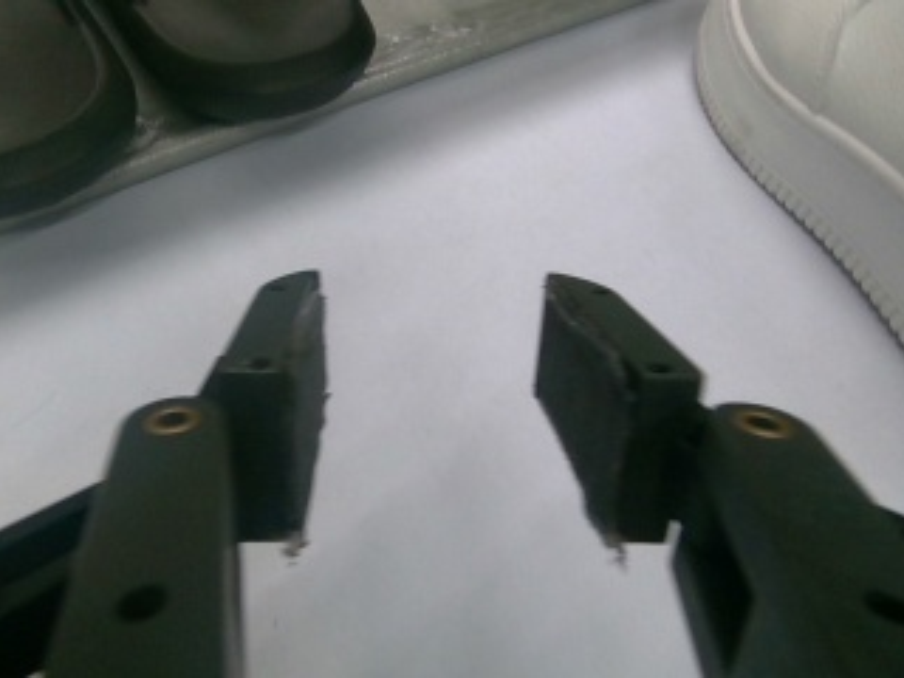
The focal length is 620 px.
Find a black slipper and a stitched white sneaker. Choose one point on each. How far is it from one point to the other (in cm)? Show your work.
Black slipper: at (252, 60), depth ≈ 20.4 cm
Stitched white sneaker: at (843, 83), depth ≈ 19.7 cm
Offset across the image ≈ 19.3 cm
Depth offset = 20.4 − 19.7 = 0.7 cm
Total distance = √(offset across the image² + depth offset²) = √(19.3² + 0.7²) = 19.3 cm
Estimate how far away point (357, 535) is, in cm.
15.1
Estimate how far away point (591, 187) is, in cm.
22.7
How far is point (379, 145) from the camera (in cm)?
23.6
